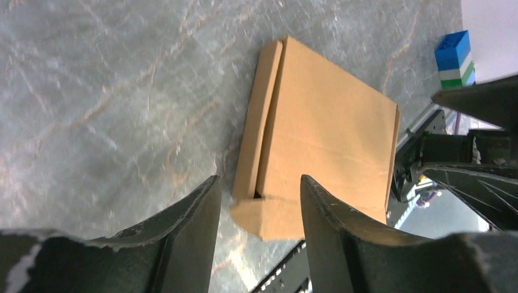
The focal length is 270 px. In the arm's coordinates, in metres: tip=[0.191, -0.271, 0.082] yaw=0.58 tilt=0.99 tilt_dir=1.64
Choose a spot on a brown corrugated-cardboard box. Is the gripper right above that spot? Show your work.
Brown corrugated-cardboard box: at (321, 133)
Where the gripper would land: (204, 166)
Offset right in the picture ≈ 0.099 m
Offset up in the picture ≈ 0.025 m
Picture right, in the arm's axes = (cos(yaw), sin(yaw)) = (cos(0.58), sin(0.58)) = (0.836, 0.548)
Picture up, in the arm's axes = (-sin(yaw), cos(yaw)) = (-0.548, 0.836)
Move = offset right * picture right + offset up * picture up = 0.099 * (0.836, 0.548) + 0.025 * (-0.548, 0.836) = (0.069, 0.075) m
Target = tip + move = (0.191, -0.271) + (0.069, 0.075) = (0.260, -0.196) m
Length of the move = sqrt(0.069^2 + 0.075^2) = 0.102 m
Lined up (within 0.02 m)? 0.102 >= 0.02, so no
